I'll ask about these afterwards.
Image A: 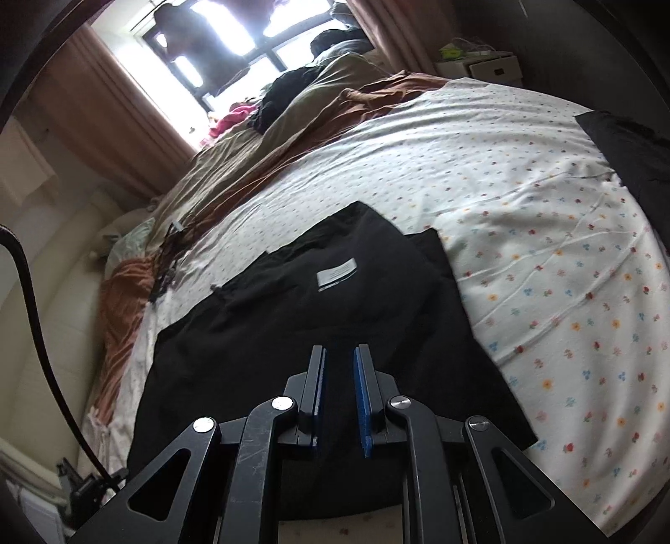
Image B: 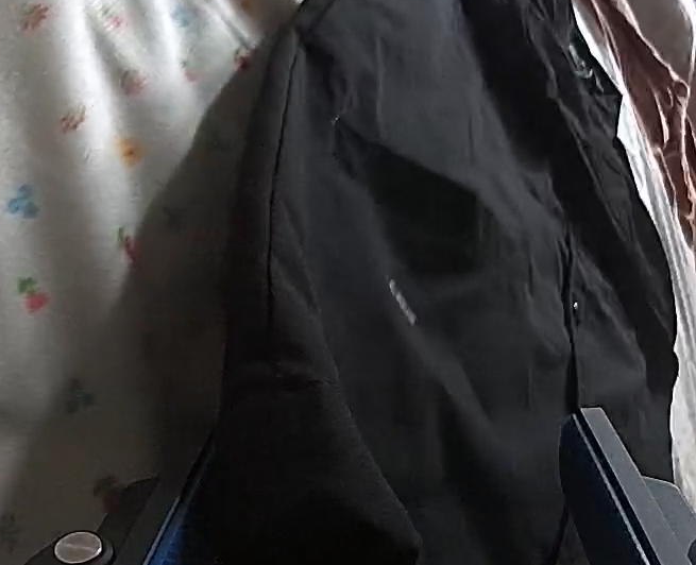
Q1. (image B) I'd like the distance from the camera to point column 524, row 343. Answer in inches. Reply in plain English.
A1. It's roughly 11 inches from the lens.

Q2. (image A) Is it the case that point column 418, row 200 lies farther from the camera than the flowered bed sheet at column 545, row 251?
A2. yes

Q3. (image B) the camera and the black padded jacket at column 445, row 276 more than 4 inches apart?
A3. yes

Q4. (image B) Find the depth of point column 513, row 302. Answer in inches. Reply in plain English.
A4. Point column 513, row 302 sits about 11 inches away.

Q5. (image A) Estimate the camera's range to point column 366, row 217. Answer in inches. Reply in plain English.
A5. Estimated at 12 inches.

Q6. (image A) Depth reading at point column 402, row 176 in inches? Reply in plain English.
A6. Close to 14 inches.

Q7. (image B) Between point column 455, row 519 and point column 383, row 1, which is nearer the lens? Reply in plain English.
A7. That would be point column 455, row 519.

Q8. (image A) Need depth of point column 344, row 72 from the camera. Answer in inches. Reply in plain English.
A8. Close to 31 inches.

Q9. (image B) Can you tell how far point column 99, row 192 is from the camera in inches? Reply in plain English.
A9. About 5 inches from the camera.

